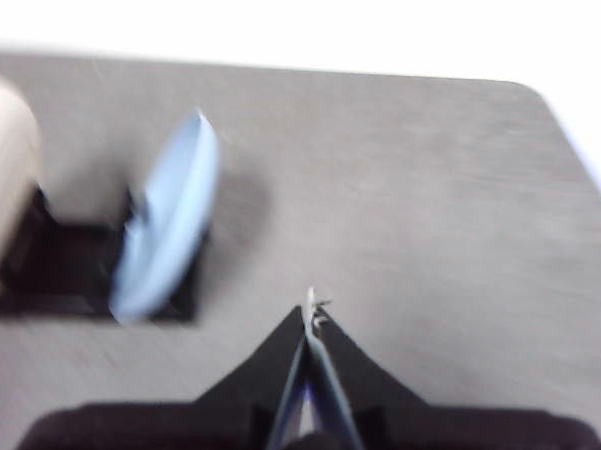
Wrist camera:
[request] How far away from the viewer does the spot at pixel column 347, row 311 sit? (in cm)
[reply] about 48.7 cm
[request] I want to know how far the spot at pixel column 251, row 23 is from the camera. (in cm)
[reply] about 72.5 cm
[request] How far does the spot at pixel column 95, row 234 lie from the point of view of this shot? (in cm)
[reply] about 51.0 cm
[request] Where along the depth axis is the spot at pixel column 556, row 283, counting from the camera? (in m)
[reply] about 0.540 m
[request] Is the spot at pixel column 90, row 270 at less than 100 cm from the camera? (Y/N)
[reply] Y
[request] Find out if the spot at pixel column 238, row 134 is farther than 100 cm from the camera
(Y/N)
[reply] N
